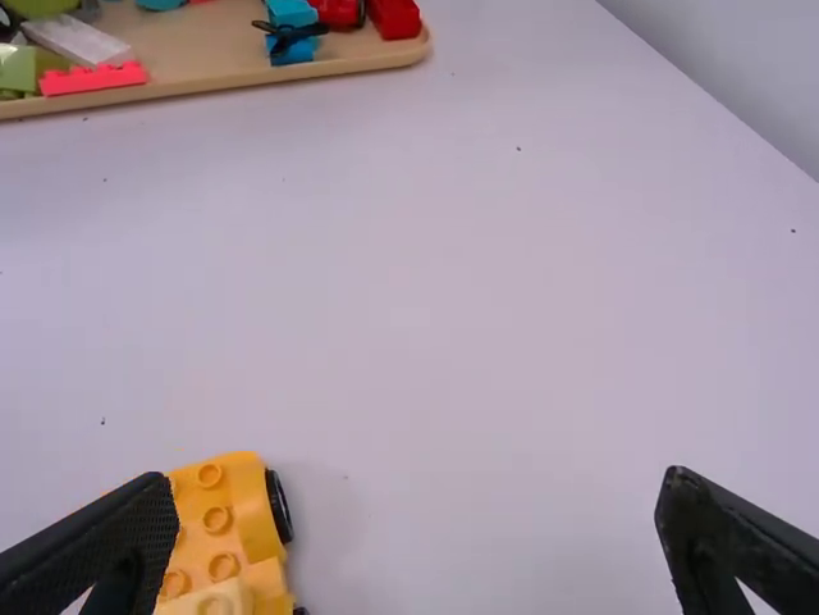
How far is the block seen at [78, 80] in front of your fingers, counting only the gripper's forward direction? 30.0 cm
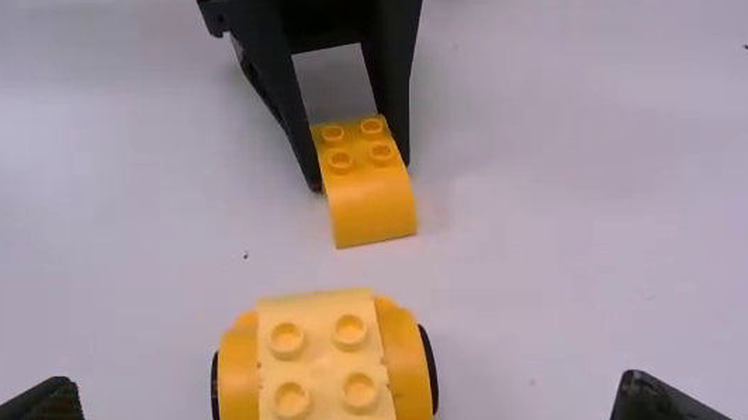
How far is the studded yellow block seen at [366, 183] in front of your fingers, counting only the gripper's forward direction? 11.8 cm
